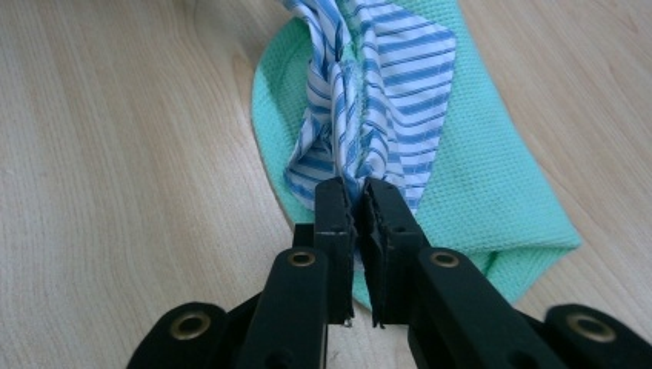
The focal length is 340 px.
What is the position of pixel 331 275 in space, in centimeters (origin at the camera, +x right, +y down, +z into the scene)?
(0.1, 2.0, 7.3)

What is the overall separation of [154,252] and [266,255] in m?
0.04

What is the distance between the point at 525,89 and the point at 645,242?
10.3 cm

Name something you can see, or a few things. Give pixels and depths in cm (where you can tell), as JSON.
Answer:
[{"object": "green towel", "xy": [491, 177], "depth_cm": 15.3}, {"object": "striped cloth", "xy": [385, 85]}]

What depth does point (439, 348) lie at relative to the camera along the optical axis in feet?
0.20

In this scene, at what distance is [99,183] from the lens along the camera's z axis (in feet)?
0.44

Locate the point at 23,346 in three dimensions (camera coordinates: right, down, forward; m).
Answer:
(-0.100, 0.054, 0.111)

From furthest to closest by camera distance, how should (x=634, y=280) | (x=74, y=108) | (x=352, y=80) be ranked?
1. (x=634, y=280)
2. (x=74, y=108)
3. (x=352, y=80)

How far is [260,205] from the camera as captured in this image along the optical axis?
0.14 metres

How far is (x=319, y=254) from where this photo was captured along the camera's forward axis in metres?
0.07

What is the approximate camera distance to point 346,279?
0.07 m

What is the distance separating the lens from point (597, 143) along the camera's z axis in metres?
0.20

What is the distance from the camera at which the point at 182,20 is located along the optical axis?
17.0cm

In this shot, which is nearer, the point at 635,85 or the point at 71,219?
the point at 71,219

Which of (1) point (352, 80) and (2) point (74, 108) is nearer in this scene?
(1) point (352, 80)

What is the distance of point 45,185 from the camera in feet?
0.42

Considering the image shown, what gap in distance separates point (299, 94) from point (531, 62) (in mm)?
154

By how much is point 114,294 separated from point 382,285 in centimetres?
10.2
